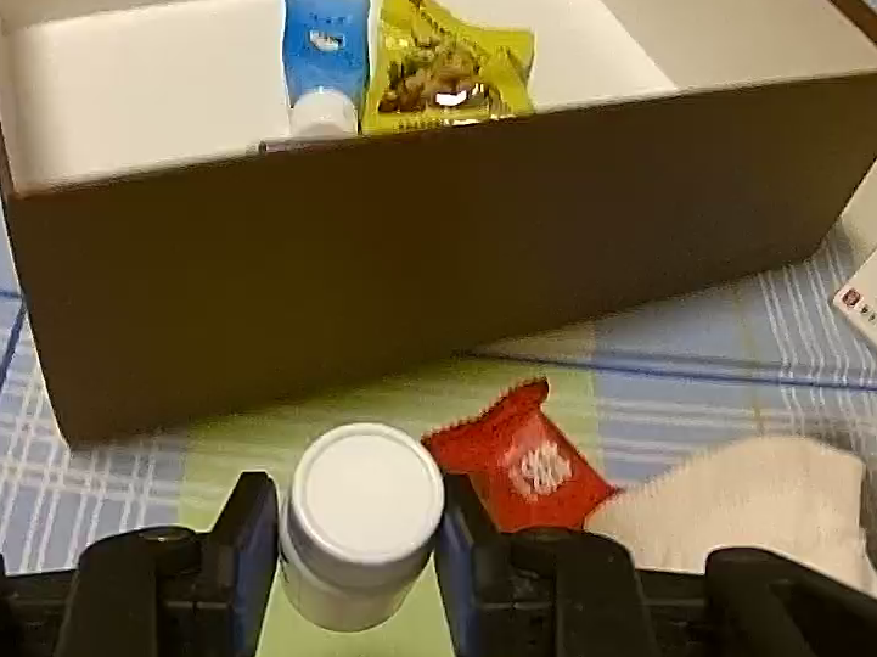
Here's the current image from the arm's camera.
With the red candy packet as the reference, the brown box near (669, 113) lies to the right in the picture.
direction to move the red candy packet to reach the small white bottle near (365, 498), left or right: left
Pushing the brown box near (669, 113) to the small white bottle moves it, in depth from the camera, closer
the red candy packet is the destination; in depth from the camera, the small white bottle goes farther
